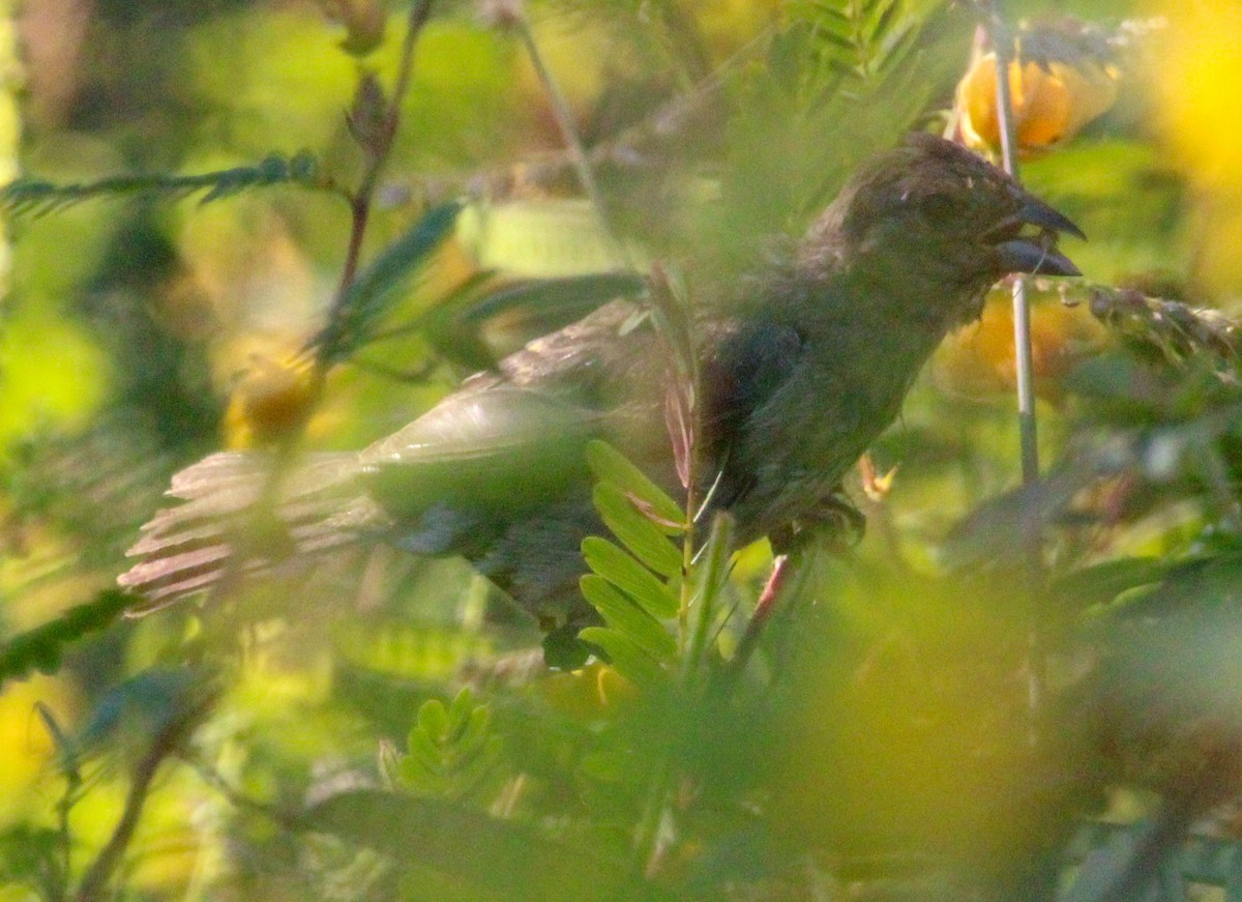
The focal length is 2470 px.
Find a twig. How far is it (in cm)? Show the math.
Position in the image: (570, 139)
Edge pixels: (521, 18), (625, 266)
Size in the image = √((625 − 521)² + (266 − 18)²) = 269 px
Physical size ≈ 4.4 cm
Distance = focal length × physical size / size in the image = 2470 × 4.4 / 269 = 40.4 cm
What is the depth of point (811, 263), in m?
0.403
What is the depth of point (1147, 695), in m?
0.230
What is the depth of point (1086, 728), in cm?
23.2
